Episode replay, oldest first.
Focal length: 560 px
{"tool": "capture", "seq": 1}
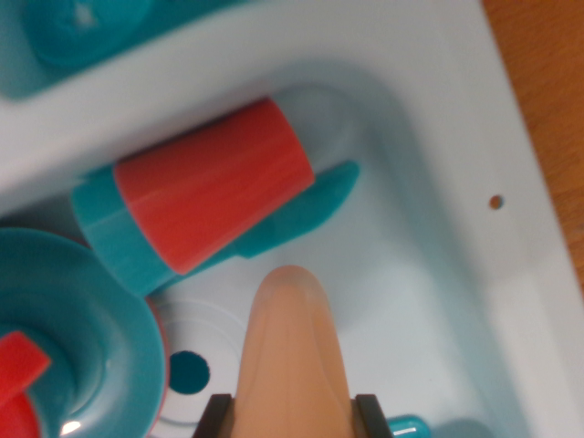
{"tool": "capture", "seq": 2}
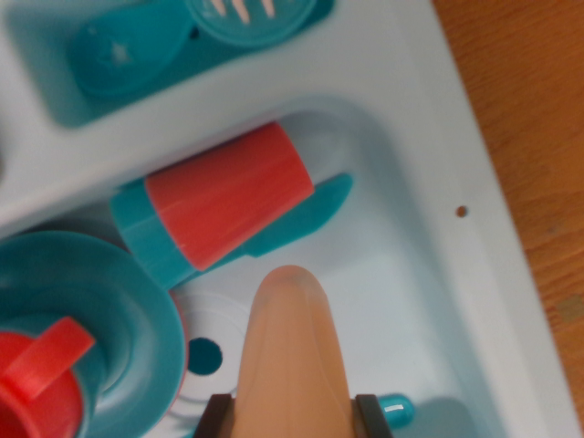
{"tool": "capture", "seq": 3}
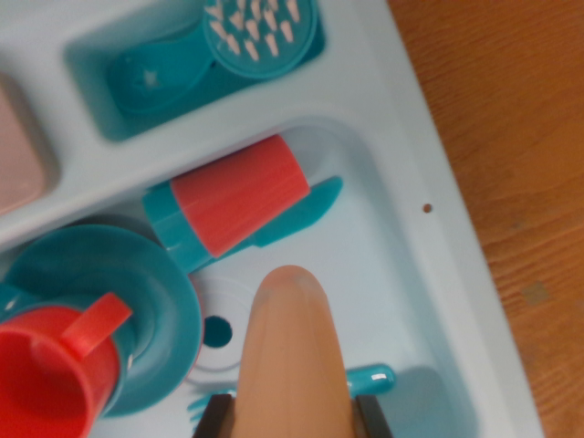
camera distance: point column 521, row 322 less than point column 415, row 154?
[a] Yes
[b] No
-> b
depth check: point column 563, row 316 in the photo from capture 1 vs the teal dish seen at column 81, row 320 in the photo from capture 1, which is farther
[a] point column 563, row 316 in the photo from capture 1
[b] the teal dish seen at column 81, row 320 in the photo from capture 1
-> b
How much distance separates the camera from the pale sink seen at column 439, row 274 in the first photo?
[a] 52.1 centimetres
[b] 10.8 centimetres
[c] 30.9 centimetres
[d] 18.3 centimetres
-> d
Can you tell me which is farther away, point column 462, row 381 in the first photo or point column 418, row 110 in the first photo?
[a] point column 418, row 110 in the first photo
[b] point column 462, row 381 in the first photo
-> b
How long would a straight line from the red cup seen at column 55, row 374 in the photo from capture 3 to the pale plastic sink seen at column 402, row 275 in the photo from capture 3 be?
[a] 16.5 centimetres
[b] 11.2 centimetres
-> a
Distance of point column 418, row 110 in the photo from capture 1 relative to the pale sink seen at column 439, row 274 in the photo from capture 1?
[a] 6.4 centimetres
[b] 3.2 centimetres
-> a
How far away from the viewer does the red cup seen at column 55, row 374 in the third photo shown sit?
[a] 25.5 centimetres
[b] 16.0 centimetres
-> a
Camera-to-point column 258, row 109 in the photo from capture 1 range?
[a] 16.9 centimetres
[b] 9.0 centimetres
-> a
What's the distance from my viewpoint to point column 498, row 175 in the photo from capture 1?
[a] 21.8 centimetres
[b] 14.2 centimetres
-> b
